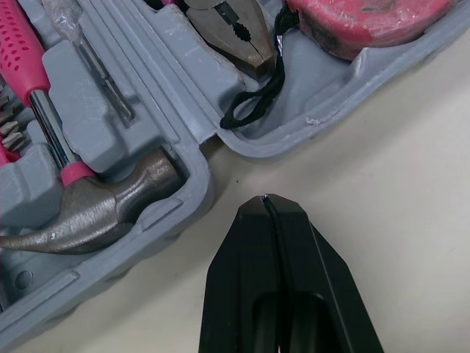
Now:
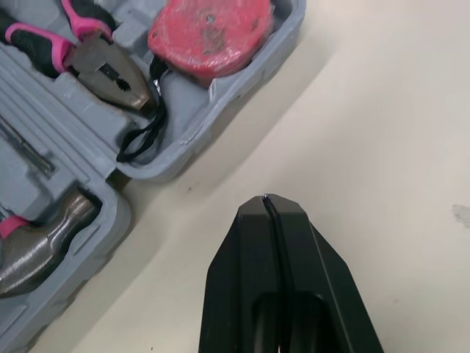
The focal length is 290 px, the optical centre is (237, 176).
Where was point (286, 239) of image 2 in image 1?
on the gripper
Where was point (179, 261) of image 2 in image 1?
out of view
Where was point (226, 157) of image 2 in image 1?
hidden
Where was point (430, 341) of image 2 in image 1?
out of view
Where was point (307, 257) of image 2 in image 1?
on the gripper
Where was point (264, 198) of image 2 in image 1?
on the gripper
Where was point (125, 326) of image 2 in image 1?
out of view
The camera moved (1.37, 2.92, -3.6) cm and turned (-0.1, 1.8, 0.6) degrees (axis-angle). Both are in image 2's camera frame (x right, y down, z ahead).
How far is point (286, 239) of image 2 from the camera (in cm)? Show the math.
Match in image 1: it moves with the camera, so can't triangulate
Depth ≈ 6.7 cm
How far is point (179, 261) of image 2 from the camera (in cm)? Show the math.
Match in image 1: out of view, so can't triangulate
Depth ≈ 13.1 cm
